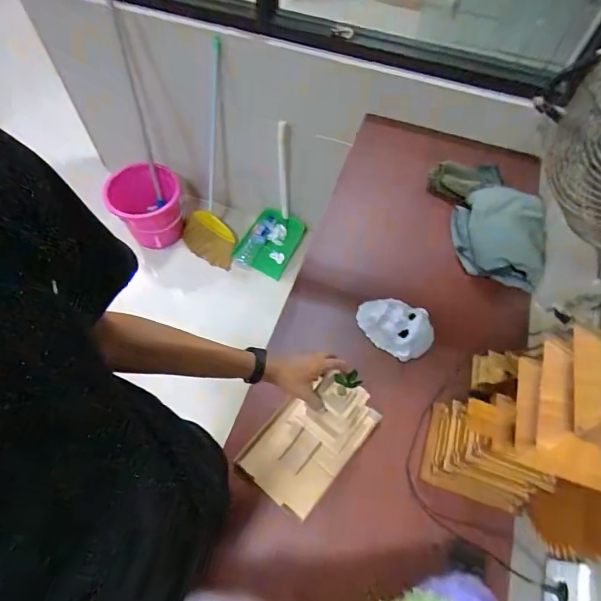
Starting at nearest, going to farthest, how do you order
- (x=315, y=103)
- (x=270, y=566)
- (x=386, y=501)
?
(x=270, y=566)
(x=386, y=501)
(x=315, y=103)

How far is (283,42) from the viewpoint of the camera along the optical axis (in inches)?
48.66

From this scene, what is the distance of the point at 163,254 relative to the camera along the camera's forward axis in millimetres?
1936

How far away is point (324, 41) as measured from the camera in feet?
4.00

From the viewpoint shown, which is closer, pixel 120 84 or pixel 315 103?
pixel 315 103

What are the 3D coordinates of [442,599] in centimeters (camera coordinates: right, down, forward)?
(20.5, 43.0, 57.2)

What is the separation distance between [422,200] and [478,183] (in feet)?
0.66

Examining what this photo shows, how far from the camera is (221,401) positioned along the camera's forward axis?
0.70 m

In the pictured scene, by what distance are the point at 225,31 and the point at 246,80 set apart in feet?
0.53

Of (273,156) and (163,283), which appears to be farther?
(163,283)

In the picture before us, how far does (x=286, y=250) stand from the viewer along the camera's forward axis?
1.91 m

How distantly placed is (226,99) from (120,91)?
469 mm

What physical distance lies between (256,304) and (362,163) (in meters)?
0.83

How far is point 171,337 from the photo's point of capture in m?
0.56

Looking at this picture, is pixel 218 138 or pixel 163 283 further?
pixel 163 283

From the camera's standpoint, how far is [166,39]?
4.473 ft

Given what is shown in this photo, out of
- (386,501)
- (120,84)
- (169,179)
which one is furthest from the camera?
(169,179)

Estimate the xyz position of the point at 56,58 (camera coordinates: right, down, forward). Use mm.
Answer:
(-958, -949, 1560)

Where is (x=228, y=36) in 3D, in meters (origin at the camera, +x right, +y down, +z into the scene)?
(-0.226, -0.831, 1.252)

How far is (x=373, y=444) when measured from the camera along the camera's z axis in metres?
1.01

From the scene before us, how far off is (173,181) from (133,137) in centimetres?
23.5

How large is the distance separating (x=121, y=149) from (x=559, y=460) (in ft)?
6.20

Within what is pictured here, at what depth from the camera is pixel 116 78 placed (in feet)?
5.10
